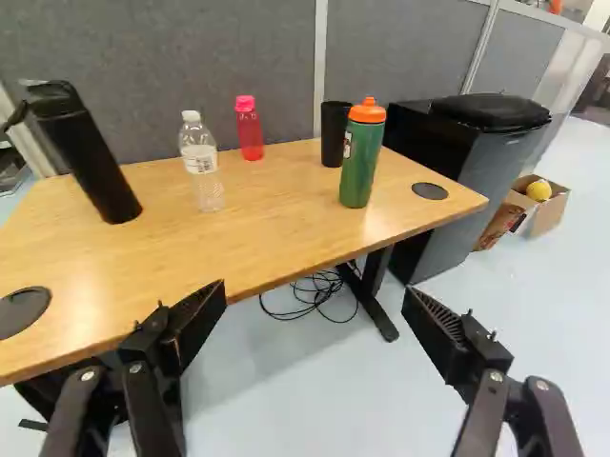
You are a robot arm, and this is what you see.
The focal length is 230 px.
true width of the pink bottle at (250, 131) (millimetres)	67
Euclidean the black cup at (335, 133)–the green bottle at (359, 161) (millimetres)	220
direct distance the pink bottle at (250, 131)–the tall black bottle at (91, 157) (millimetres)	392
